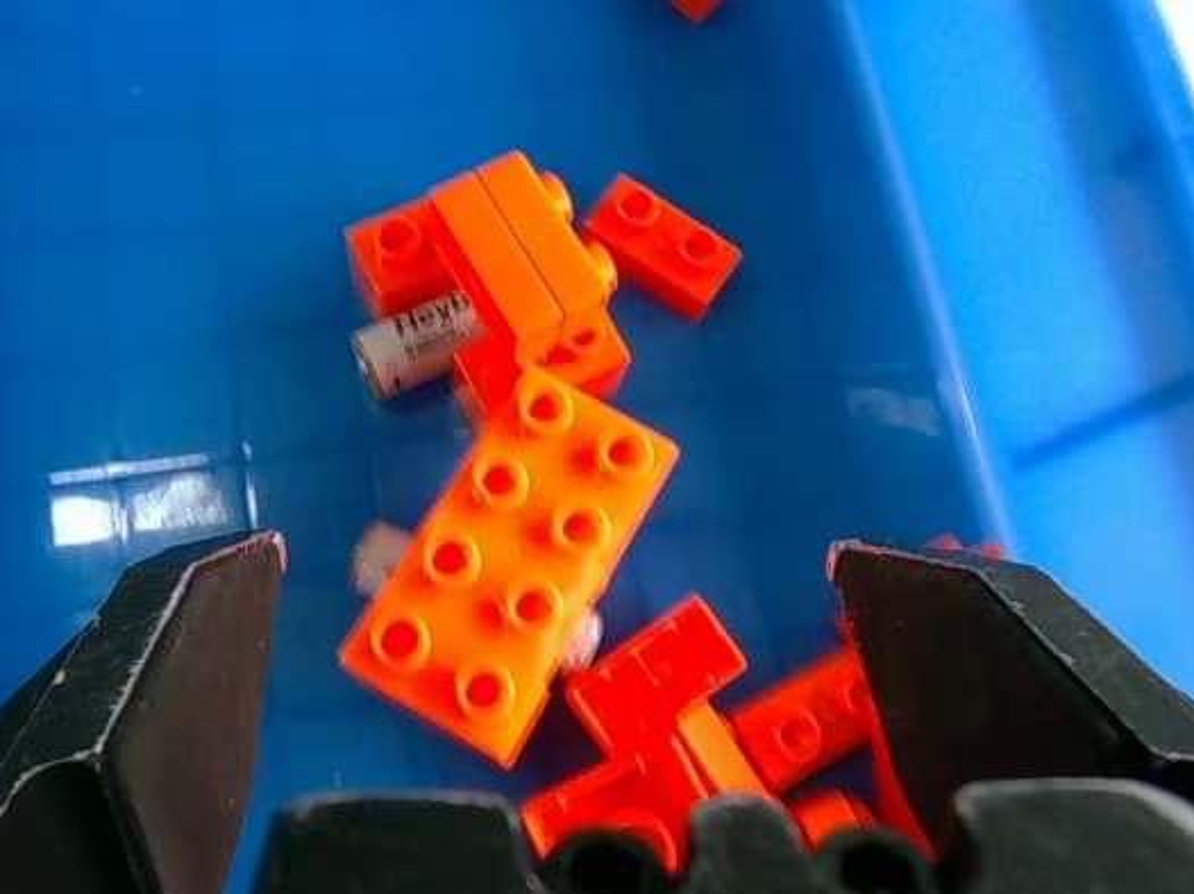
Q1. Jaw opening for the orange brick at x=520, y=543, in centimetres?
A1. 3.0 centimetres

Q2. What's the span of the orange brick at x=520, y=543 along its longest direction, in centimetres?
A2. 6.1 centimetres

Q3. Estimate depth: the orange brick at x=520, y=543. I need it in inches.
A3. 5.8 inches

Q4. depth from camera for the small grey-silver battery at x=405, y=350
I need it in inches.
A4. 6.9 inches

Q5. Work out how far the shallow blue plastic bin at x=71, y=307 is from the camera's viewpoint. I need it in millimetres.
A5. 184 millimetres

